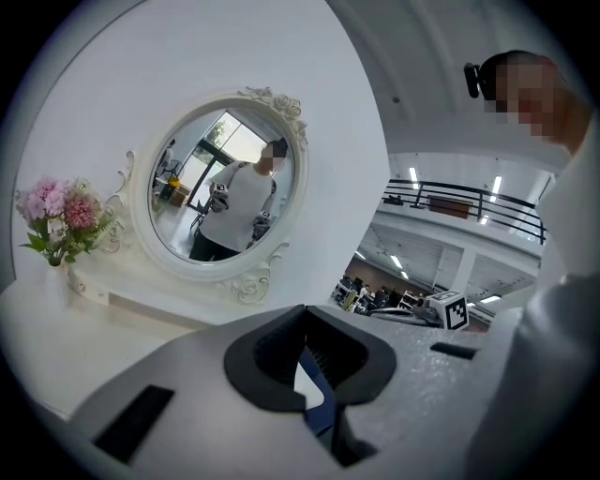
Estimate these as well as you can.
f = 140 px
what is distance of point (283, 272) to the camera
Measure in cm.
approx. 60 centimetres

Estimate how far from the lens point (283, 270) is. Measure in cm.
approx. 59 centimetres

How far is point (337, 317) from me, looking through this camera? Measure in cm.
approx. 9 centimetres

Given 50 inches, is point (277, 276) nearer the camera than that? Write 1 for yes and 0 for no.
1

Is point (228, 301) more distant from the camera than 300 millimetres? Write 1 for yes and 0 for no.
1

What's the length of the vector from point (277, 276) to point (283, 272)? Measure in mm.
approx. 33 millimetres

